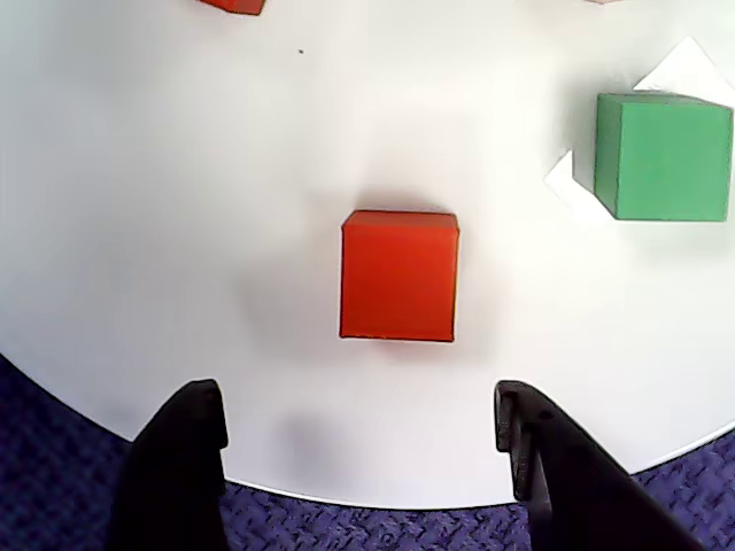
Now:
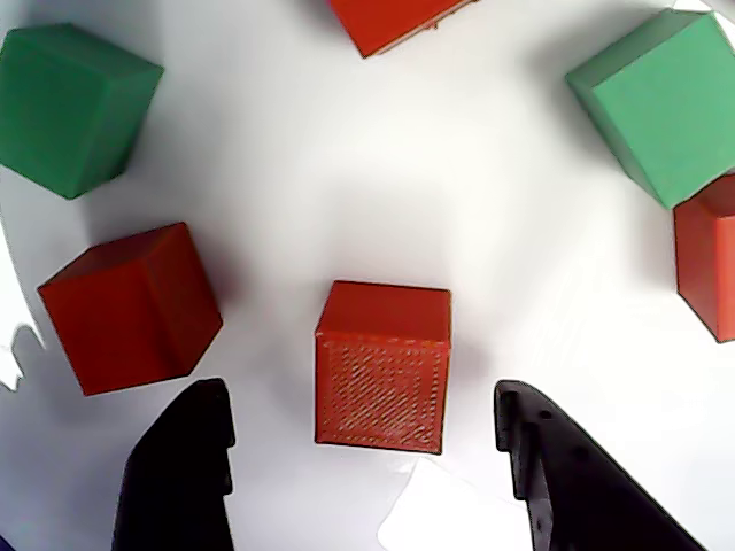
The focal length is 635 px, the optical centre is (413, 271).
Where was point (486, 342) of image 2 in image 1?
[328, 30]
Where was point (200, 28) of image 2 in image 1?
out of view
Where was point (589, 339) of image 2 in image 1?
[416, 55]
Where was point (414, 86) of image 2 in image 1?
out of view
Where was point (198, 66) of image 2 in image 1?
out of view
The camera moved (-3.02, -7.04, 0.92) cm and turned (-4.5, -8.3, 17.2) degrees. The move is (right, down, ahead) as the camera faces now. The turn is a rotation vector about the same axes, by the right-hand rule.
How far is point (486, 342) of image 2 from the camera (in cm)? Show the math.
In image 1: (328, 30)
Lens distortion: too large to triangulate
Estimated depth ≈ 11.7 cm
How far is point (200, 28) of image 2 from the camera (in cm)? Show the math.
In image 1: out of view, so can't triangulate
Estimated depth ≈ 9.9 cm
